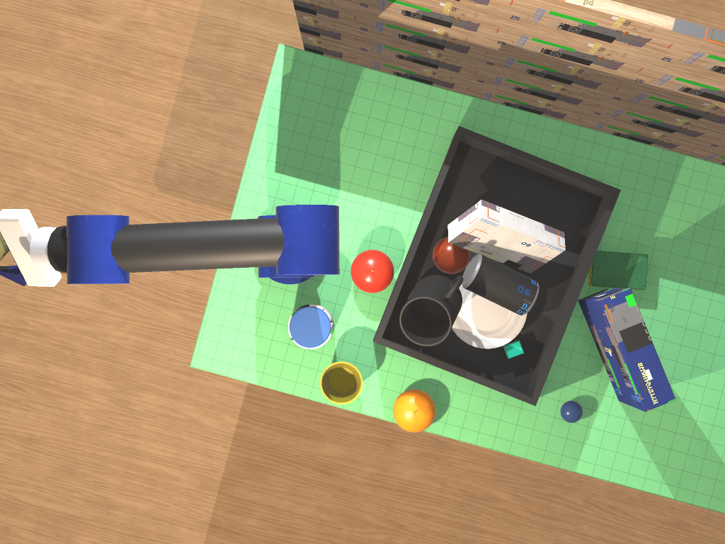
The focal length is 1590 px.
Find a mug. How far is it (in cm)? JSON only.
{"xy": [431, 309], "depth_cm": 277.5}
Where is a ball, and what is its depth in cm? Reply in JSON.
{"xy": [450, 257], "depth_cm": 278.8}
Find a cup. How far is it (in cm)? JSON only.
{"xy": [341, 382], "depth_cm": 284.9}
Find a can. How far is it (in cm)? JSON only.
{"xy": [500, 285], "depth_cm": 273.1}
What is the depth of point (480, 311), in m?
2.822
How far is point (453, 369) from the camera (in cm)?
273.3
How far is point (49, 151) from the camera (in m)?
3.757
